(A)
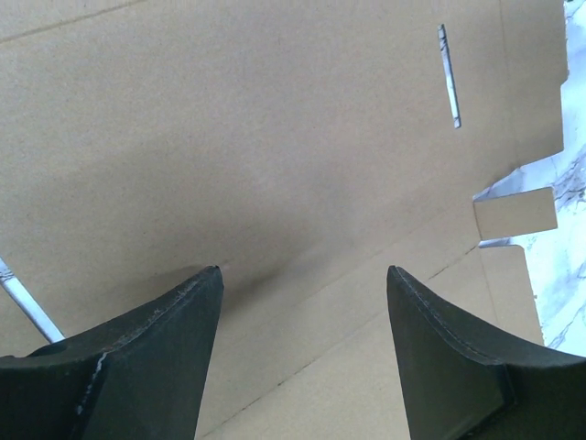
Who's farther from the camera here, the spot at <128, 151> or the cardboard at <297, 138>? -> the cardboard at <297, 138>
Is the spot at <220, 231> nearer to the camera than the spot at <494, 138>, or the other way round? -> the spot at <220, 231>
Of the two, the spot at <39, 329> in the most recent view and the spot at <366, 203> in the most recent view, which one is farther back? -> the spot at <366, 203> in the most recent view
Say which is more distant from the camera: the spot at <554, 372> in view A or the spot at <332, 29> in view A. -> the spot at <332, 29> in view A
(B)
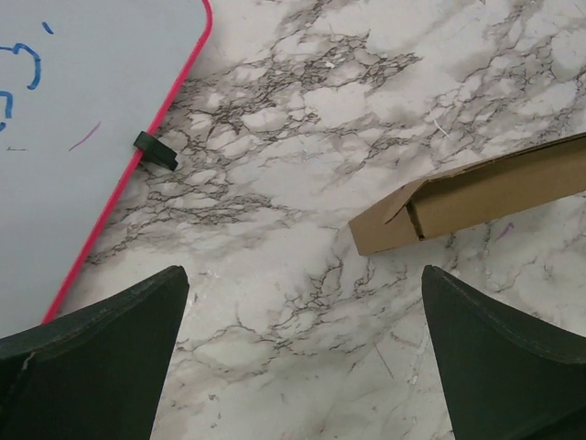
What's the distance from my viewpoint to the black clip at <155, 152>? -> 31.2 cm
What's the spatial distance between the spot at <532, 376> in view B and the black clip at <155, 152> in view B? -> 29.6 cm
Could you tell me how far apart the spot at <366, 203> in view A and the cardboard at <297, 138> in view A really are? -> 4.7 cm
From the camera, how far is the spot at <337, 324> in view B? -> 31.7 cm
